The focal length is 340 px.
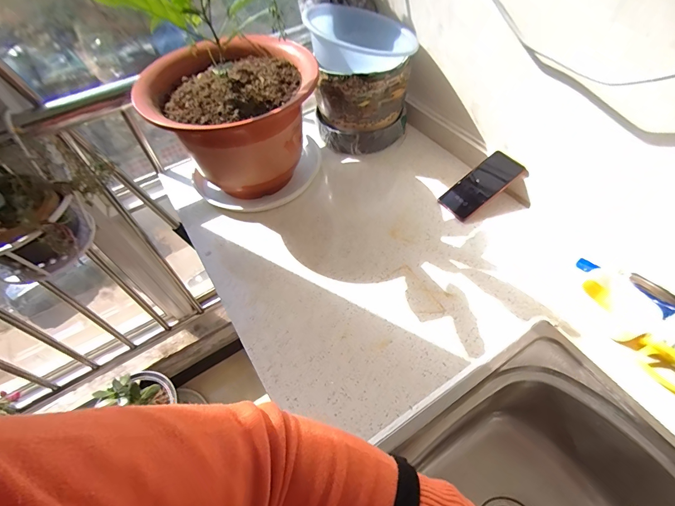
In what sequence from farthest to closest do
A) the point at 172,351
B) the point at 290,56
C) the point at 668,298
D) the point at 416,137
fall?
1. the point at 172,351
2. the point at 416,137
3. the point at 290,56
4. the point at 668,298

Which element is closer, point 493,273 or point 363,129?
point 493,273

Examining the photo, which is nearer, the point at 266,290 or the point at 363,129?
the point at 266,290

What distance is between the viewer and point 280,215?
27.34 inches

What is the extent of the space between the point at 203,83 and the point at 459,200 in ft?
1.77

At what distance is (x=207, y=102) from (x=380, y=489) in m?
0.61

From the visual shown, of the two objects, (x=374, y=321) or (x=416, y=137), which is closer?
(x=374, y=321)

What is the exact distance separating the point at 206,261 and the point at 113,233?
0.46 metres

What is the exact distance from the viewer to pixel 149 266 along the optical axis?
42.26 inches

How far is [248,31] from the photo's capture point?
0.66 meters

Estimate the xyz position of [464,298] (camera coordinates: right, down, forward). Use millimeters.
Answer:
(213, 76, 572)

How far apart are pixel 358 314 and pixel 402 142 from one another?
46.9 centimetres

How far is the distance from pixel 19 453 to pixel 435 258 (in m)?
0.57

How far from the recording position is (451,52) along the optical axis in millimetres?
686

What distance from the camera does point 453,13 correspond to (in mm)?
648

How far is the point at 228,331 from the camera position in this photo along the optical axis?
4.355ft

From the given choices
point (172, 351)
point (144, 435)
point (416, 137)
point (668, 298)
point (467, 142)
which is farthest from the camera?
point (172, 351)

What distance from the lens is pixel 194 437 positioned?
225 millimetres

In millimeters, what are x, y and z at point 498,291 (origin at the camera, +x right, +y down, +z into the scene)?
(271, 65, 574)

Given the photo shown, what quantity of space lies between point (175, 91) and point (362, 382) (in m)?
0.62

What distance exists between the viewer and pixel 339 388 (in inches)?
19.55

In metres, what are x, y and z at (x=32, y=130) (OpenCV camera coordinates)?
(-0.588, -0.237, 0.658)

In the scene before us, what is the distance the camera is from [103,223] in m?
0.89
